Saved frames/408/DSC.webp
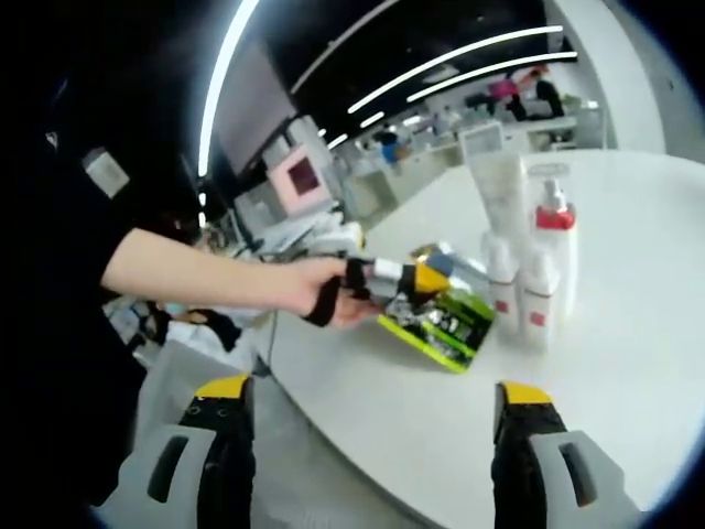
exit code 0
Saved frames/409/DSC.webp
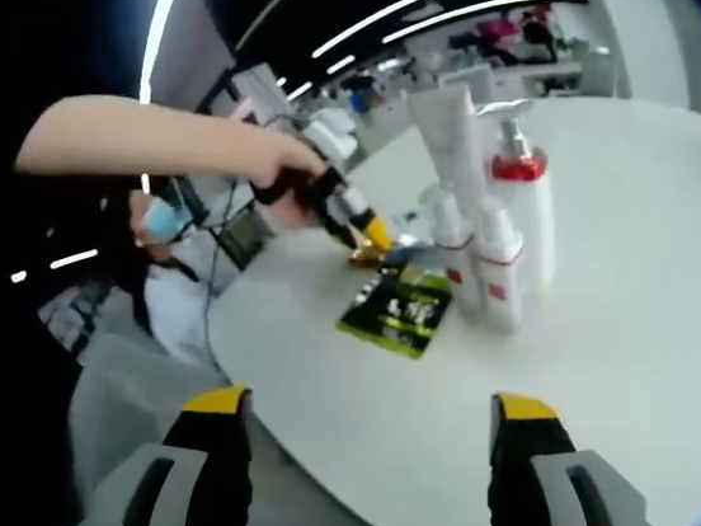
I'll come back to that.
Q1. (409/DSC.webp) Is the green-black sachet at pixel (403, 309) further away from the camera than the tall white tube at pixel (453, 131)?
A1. yes

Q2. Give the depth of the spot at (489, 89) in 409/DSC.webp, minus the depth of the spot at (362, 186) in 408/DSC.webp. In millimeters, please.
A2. -2135 mm

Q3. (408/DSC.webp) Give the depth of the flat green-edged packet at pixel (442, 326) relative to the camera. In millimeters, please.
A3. 253 mm

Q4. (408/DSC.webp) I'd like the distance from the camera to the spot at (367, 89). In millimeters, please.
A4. 3332 mm

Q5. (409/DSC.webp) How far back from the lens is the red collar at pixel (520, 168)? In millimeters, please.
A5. 143 mm

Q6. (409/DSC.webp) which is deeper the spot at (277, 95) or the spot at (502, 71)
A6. the spot at (277, 95)

